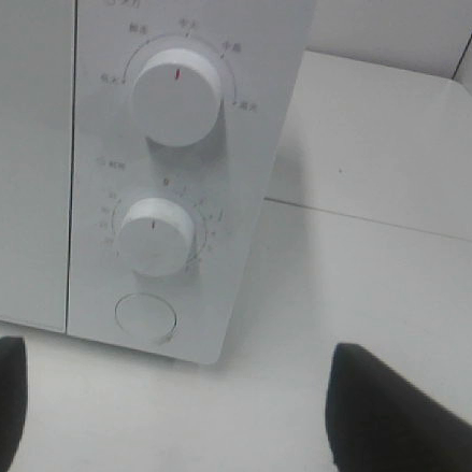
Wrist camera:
Q1. Measure the width of the round button @ (x=176, y=91) from the image. Reply in plain English.
A1. Probably around 3.6 centimeters.

Q2. What distance is the round button @ (x=176, y=91) from the camera at? Reply in plain English.
A2. The depth is 21.6 centimeters.

